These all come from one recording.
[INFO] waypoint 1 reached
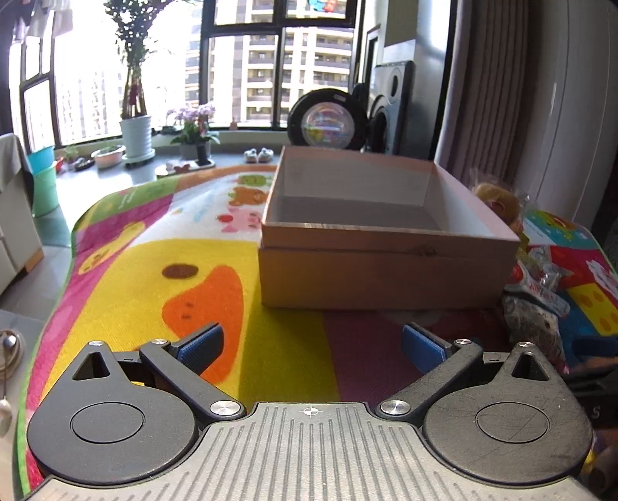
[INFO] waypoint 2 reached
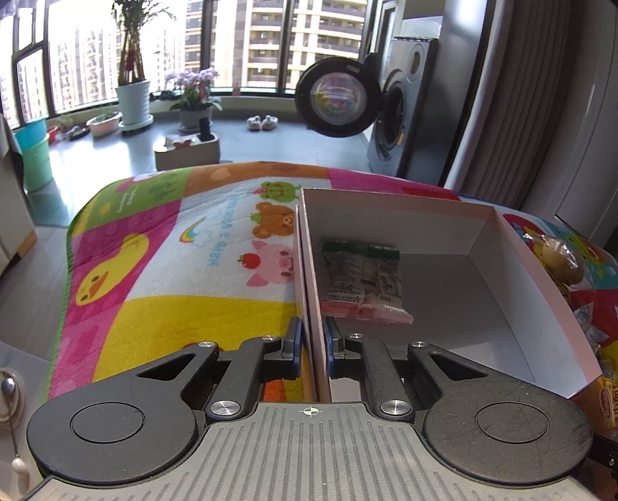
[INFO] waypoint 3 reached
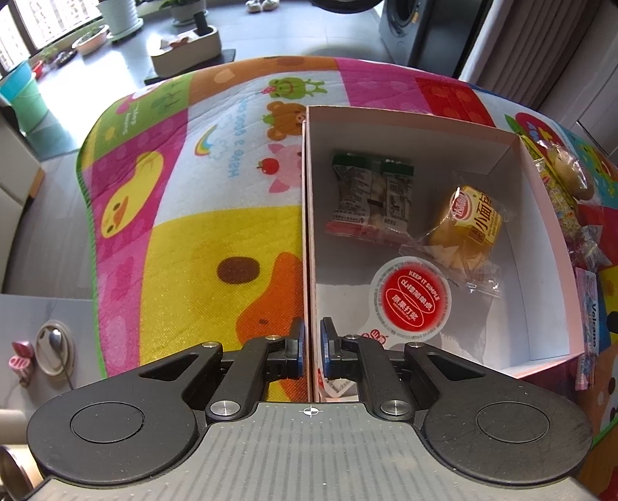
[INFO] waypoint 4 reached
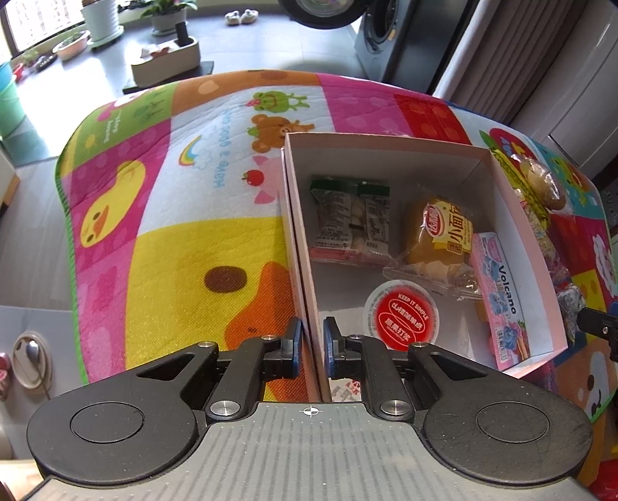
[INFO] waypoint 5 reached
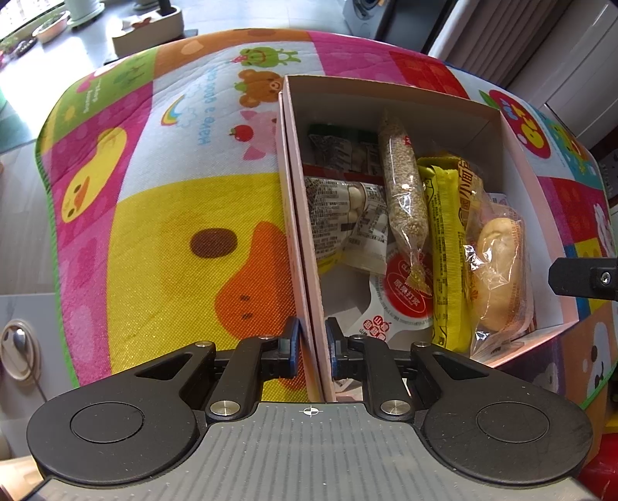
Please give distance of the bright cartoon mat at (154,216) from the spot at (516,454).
227 millimeters.
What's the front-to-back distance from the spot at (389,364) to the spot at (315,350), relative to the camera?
44 millimeters.
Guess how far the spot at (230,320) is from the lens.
172 millimeters.
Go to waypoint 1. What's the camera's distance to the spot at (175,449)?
46 millimeters.
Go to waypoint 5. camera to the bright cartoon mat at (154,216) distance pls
185 millimeters.
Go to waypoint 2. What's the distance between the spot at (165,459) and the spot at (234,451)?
15 millimeters.
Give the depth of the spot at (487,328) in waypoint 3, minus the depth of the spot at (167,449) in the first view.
147 millimeters.
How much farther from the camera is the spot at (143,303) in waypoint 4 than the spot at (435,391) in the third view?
104 millimeters.
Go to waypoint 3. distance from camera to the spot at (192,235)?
210 millimeters.
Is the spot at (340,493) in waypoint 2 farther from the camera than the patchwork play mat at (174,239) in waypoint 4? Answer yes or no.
No.
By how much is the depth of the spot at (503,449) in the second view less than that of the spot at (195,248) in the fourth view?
155 millimeters.
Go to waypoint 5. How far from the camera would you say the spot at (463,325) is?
170 millimeters.
